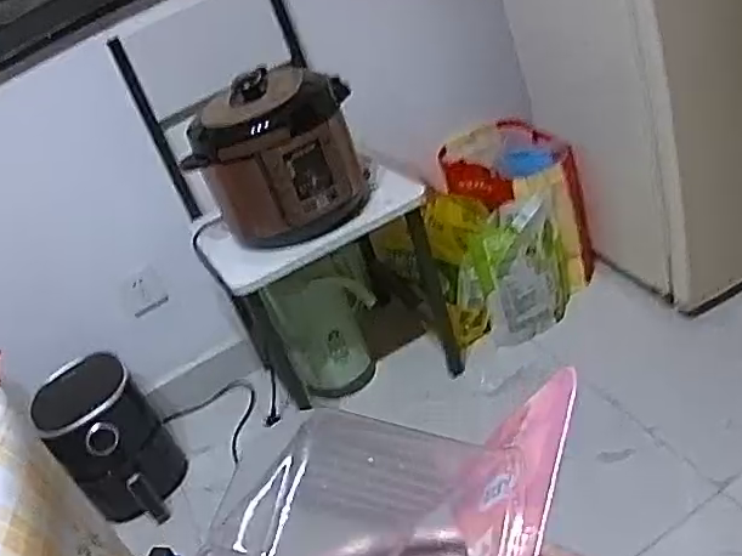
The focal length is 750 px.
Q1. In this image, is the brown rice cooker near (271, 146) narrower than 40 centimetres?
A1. Yep.

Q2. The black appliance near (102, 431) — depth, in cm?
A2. Approximately 142.7 centimetres.

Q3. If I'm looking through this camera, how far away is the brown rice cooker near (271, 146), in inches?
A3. Approximately 45.3 inches.

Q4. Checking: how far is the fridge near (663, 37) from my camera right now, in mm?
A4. Approximately 1052 millimetres.

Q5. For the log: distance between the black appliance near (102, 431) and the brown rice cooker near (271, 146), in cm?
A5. Approximately 65.5 centimetres.

